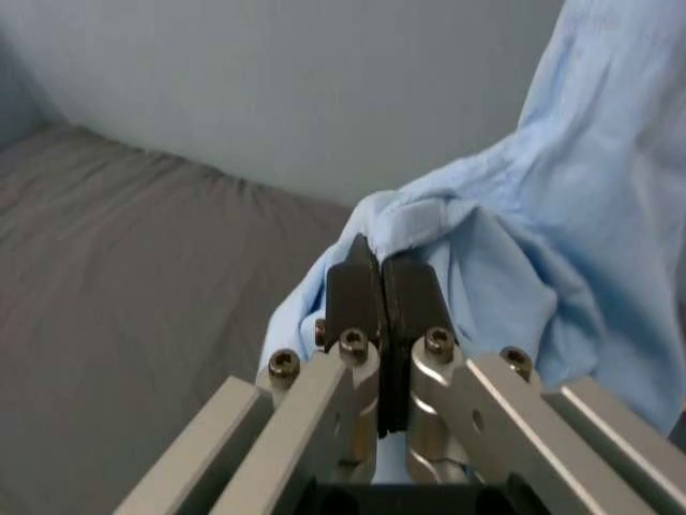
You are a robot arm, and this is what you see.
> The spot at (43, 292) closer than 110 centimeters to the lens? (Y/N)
Y
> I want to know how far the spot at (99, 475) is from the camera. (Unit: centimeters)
44.3
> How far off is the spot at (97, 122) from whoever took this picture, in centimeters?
103.8
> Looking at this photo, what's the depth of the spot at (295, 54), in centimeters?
63.0
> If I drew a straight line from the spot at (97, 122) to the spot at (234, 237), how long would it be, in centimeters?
67.0
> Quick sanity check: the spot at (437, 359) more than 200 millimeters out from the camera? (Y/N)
N
